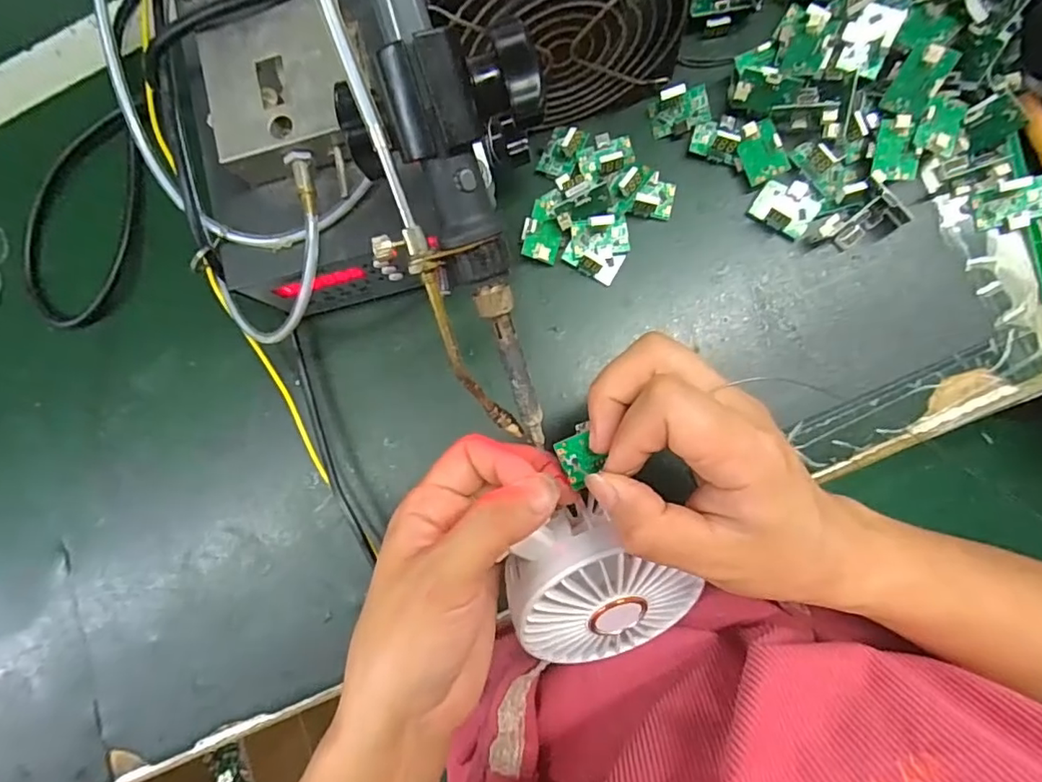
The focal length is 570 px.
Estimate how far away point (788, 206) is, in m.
0.292
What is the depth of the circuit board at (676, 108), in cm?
30.3
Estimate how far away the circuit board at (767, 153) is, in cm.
29.5
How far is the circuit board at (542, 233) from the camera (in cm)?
31.0
